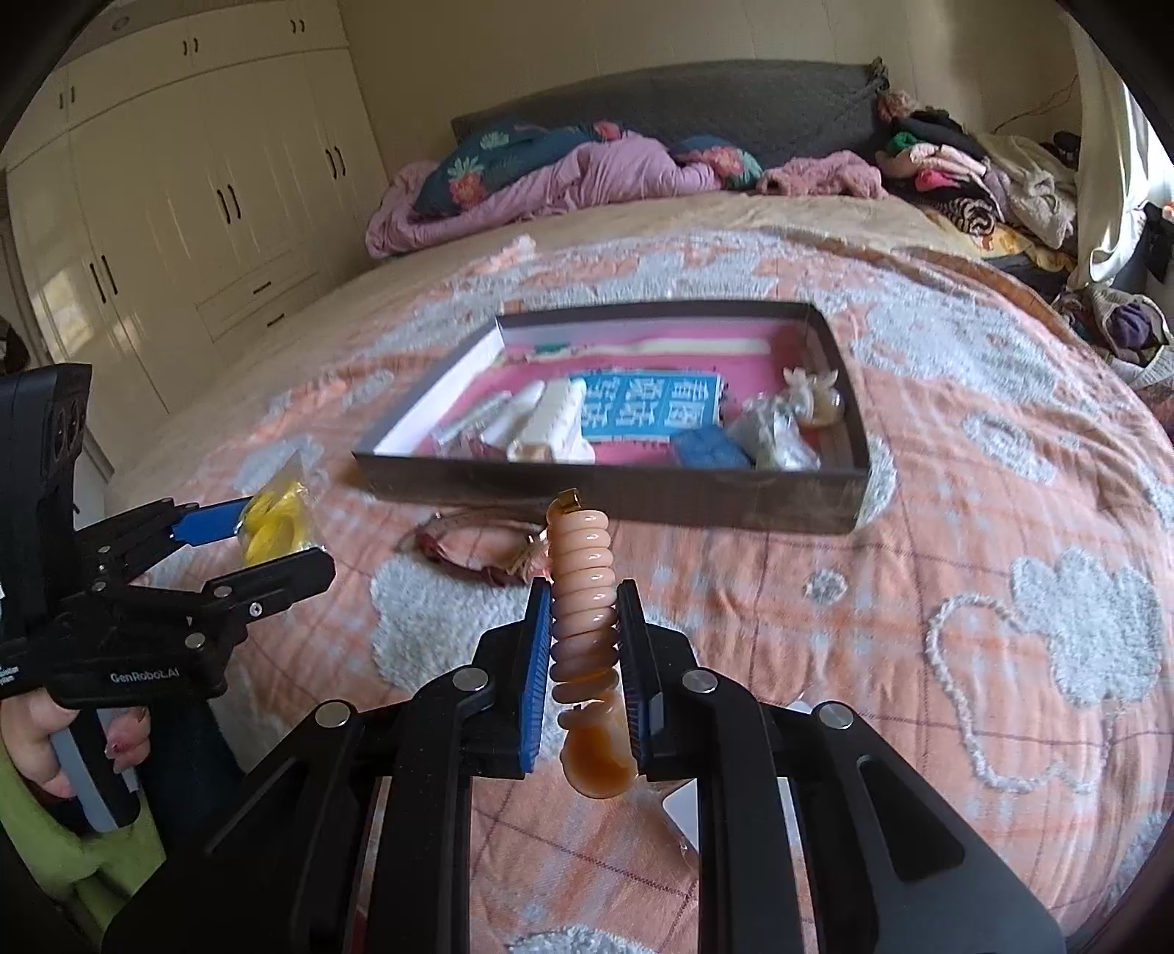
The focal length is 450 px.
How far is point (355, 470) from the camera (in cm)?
32.6
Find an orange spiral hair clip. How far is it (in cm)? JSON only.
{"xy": [596, 753], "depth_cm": 9.3}
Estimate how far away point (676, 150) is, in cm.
122.8
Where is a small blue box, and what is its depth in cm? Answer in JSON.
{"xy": [706, 448], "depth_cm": 22.3}
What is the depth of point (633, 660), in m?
0.081
